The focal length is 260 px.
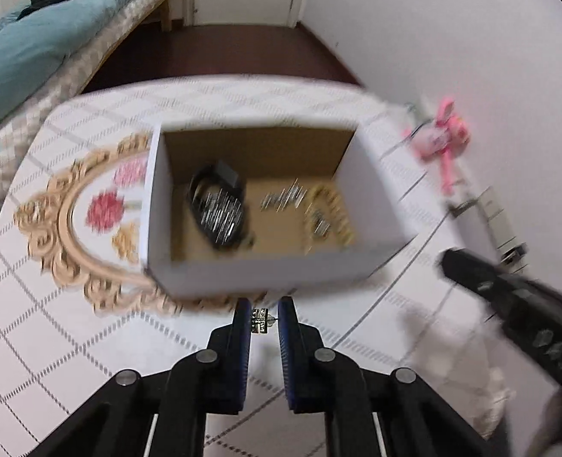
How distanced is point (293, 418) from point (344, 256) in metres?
0.126

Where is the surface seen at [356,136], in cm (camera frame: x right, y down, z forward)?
(7.0, -8.5, 22.7)

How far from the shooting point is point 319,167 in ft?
0.863

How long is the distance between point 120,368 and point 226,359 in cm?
14.4

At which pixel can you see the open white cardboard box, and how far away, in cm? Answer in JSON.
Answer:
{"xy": [273, 277], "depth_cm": 17.7}

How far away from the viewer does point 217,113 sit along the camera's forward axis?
12.05 inches

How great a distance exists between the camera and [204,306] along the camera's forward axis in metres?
0.190

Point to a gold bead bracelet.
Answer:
(329, 214)

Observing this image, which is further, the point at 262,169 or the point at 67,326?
the point at 262,169

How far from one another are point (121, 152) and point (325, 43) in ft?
5.720

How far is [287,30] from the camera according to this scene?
67.64 inches

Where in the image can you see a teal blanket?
[24,56]

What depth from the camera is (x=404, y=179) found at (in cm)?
30.6

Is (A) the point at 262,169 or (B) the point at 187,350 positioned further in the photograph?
(A) the point at 262,169

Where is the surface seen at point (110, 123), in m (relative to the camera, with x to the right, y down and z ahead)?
(-0.219, -0.139, 0.271)

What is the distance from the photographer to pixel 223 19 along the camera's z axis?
5.243ft

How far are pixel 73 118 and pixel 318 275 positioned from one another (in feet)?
1.271

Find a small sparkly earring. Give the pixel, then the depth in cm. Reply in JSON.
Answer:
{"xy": [260, 324], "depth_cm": 12.3}

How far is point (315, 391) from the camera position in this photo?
6.3 cm

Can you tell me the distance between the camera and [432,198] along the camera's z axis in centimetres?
30.1

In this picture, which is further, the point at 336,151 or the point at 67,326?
the point at 336,151
